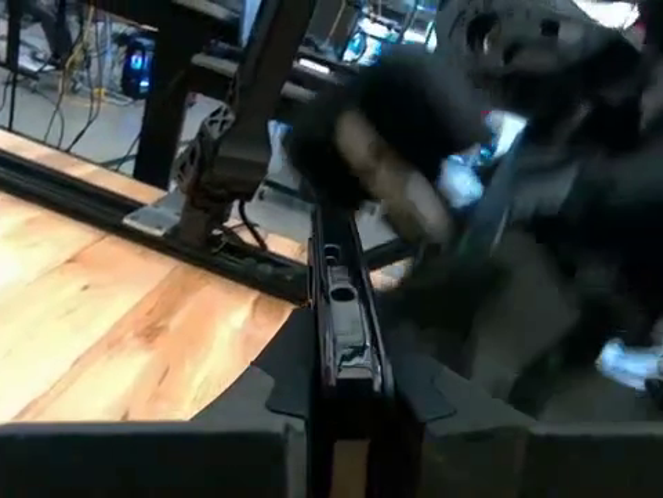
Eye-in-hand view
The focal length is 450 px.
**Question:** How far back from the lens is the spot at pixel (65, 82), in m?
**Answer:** 3.330 meters.

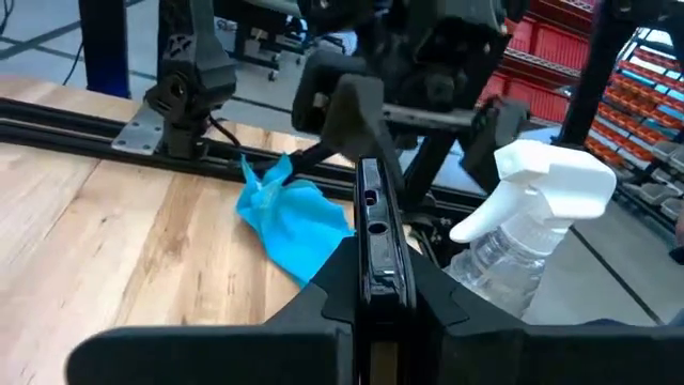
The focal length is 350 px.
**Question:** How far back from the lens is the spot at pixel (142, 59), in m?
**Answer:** 2.245 meters.

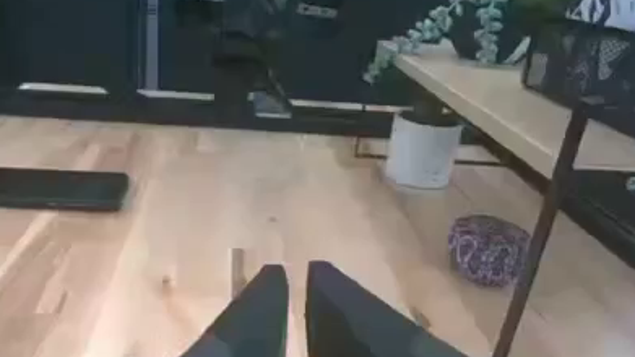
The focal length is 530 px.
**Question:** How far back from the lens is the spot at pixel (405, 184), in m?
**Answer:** 0.620 meters.

